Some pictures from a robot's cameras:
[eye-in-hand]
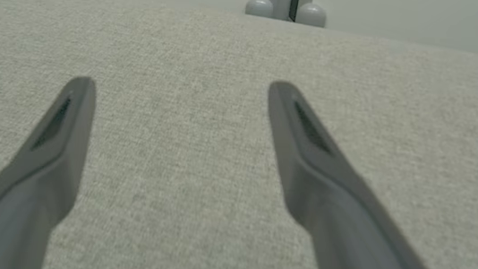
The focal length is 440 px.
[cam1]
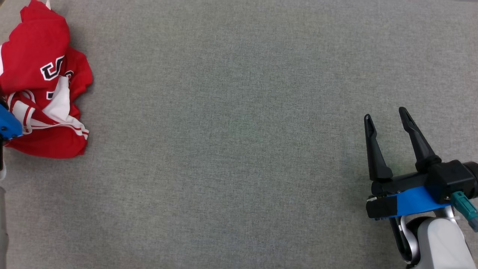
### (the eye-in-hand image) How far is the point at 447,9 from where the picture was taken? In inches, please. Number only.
21.1

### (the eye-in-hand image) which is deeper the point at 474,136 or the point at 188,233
point at 474,136

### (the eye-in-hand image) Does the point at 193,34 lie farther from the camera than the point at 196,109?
yes

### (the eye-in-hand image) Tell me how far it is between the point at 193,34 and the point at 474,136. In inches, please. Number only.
6.6

